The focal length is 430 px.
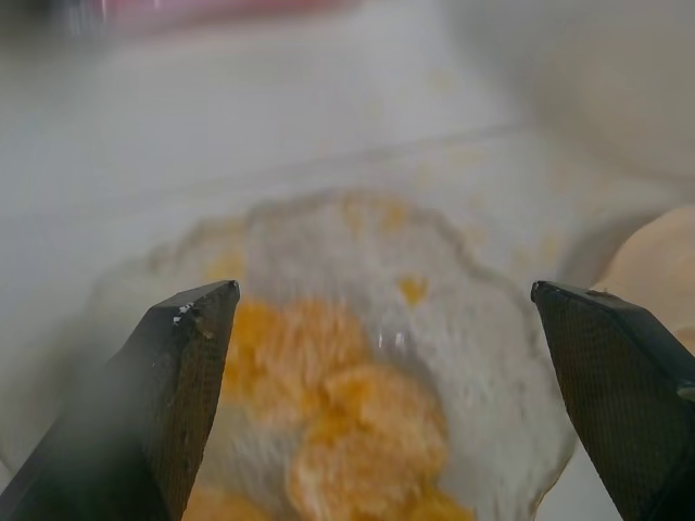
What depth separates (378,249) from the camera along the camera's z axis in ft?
0.724

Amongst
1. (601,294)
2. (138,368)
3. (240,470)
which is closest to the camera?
(138,368)

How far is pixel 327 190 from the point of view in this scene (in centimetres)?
23.3

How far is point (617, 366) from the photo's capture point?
0.070 metres

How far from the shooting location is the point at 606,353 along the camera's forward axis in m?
0.073

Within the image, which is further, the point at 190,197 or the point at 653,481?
the point at 190,197

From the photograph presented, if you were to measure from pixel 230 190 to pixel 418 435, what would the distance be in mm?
156

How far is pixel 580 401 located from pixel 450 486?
11.7 cm

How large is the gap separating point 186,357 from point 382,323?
14.5 cm

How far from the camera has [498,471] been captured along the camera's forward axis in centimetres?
18.0

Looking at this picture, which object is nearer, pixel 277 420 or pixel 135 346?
pixel 135 346

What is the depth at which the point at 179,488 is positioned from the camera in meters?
0.066

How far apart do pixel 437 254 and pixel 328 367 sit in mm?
82

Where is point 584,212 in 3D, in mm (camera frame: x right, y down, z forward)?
(137, -29, 245)

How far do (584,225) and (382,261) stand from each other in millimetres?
120

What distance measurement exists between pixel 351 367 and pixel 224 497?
0.227 feet

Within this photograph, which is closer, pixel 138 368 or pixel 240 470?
pixel 138 368

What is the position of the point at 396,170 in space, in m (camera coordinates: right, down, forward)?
(0.029, -0.053, 0.246)

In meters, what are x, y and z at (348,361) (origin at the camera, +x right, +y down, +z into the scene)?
(0.001, 0.044, 0.189)

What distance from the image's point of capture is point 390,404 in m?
0.177

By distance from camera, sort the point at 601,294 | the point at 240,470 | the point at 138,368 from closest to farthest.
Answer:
the point at 138,368, the point at 601,294, the point at 240,470

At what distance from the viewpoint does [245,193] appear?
23.2cm

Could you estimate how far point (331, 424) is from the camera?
0.563ft
